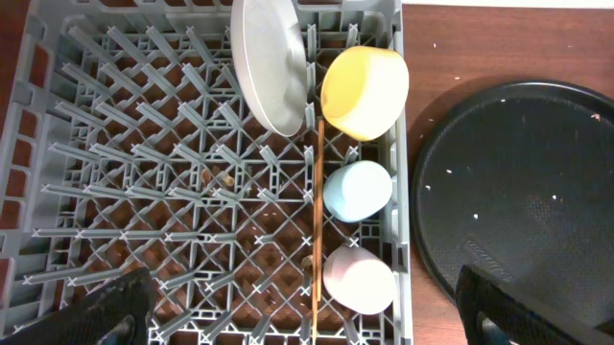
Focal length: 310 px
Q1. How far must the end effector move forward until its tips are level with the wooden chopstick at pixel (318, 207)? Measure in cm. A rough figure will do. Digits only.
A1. 29

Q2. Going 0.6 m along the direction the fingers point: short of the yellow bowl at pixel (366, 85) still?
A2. No

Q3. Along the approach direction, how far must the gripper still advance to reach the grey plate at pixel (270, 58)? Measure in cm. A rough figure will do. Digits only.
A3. 35

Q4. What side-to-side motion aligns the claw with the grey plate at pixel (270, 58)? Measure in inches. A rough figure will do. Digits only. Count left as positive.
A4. 2

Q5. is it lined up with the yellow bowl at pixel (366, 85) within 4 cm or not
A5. No

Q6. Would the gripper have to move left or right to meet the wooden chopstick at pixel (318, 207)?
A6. right

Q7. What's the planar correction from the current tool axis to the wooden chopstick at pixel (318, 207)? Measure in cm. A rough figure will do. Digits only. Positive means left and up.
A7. -1, -16

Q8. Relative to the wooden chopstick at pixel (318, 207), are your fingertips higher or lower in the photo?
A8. Lower

